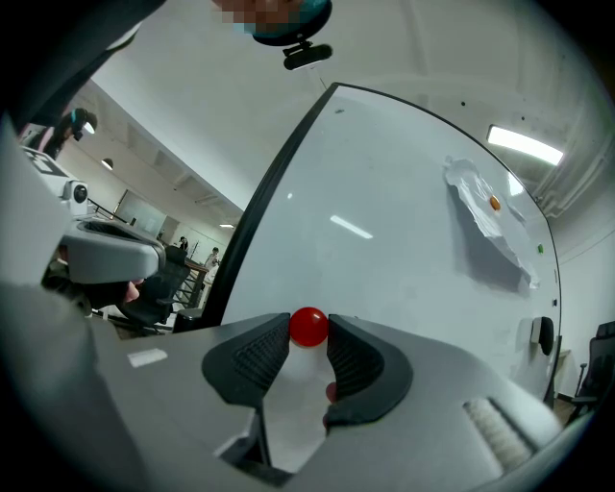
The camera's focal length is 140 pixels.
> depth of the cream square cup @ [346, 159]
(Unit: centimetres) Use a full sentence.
There isn't a cream square cup in this view.
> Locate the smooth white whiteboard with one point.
[404, 221]
